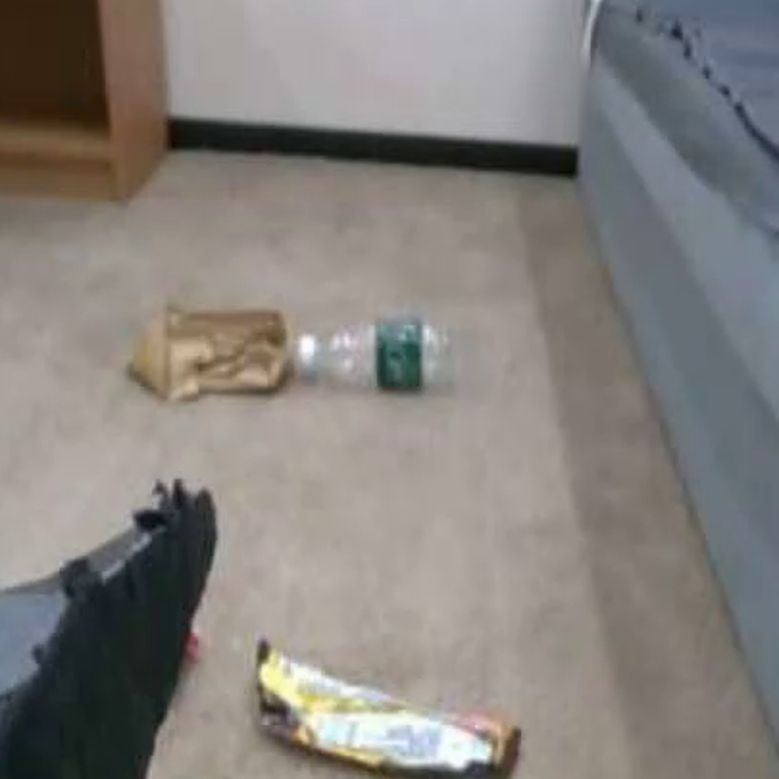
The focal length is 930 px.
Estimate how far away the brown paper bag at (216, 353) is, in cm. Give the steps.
Physical span: about 17.5 cm
Endpoints: (133, 353), (287, 353)
Span in pixels = 287 - 133 = 154 px
Distance = focal length * physical span / span in pixels = 930 * 17.5 / 154 = 105.7 cm
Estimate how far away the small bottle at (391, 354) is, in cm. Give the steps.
Physical span: about 18.1 cm
Endpoints: (295, 354), (447, 354)
Span in pixels = 447 - 295 = 152 px
Distance = focal length * physical span / span in pixels = 930 * 18.1 / 152 = 110.7 cm
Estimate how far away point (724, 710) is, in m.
0.74
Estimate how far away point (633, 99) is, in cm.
118.5
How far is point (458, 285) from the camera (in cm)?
141.5
